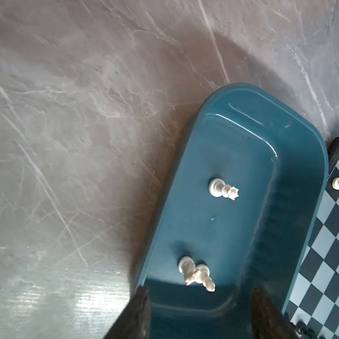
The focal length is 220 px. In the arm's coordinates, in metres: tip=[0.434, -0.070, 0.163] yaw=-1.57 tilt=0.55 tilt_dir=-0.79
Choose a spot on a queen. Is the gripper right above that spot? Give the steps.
Queen: pixel (222, 188)
Spot straight below the gripper: (155, 235)
Error right in the picture ≈ 0.080 m
Error up in the picture ≈ 0.023 m
Picture right, in the arm's axes = (cos(yaw), sin(yaw)) = (cos(-1.57), sin(-1.57)) = (0.001, -1.000)
Picture up, in the arm's axes = (-sin(yaw), cos(yaw)) = (1.000, 0.001)
Move = error right × picture right + error up × picture up = 0.080 × (0.001, -1.000) + 0.023 × (1.000, 0.001) = (0.023, -0.080) m
New position = tip + move = (0.434, -0.070) + (0.023, -0.080) = (0.457, -0.150) m
Length of the move = √(0.023² + (-0.080)²) = 0.083 m
Lined up (within 0.02 m)? 0.083 ≥ 0.02, so no
